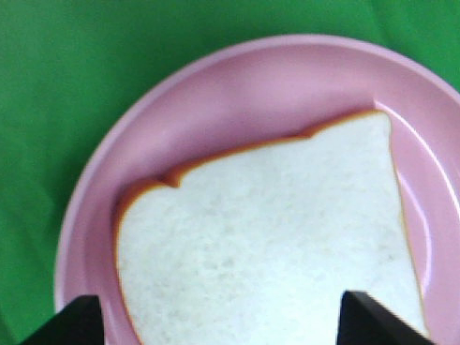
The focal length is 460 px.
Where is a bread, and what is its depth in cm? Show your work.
Location: (243, 246)
Opposite edges: (123, 302), (402, 222)
Size in the image = √((402 − 123)² + (302 − 222)²) = 290 px
Real size ≈ 12.7 cm
Distance = focal length × real size ÷ size in the image = 460 × 12.7 ÷ 290 = 20.1 cm
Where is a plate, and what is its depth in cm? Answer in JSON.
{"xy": [268, 88], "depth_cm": 20.0}
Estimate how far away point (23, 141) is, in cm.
20.0
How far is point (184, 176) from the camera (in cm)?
19.2
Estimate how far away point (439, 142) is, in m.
0.212
